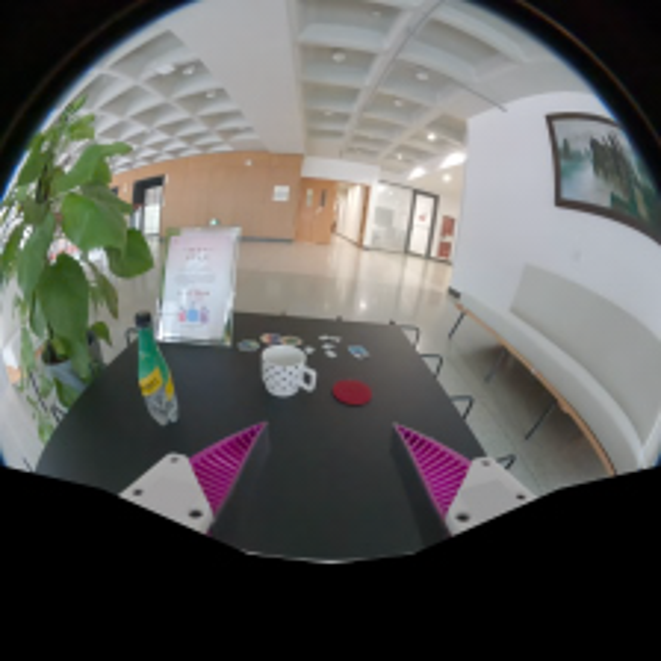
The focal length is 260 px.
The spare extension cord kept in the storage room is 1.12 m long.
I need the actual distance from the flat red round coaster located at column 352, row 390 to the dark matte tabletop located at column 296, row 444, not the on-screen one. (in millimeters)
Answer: 204 mm.
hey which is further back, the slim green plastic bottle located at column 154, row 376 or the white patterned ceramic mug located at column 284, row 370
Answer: The white patterned ceramic mug.
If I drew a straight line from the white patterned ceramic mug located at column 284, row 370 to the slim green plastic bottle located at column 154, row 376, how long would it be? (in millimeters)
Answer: 245 mm.
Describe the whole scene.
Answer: A two-fingered gripper reaches over a table holding a patterned mug, a round coaster, a bottle, a framed sign and some small flat items. A leafy plant stands to the left, and a bench runs along the wall to the right beneath a framed picture. Behind the table is a spacious indoor hall with a shiny floor and a coffered ceiling.
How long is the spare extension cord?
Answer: The spare extension cord is 1.12 m long.
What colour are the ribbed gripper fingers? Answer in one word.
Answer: Magenta
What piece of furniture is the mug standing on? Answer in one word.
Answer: Table
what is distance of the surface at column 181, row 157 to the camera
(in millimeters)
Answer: 5573 mm.
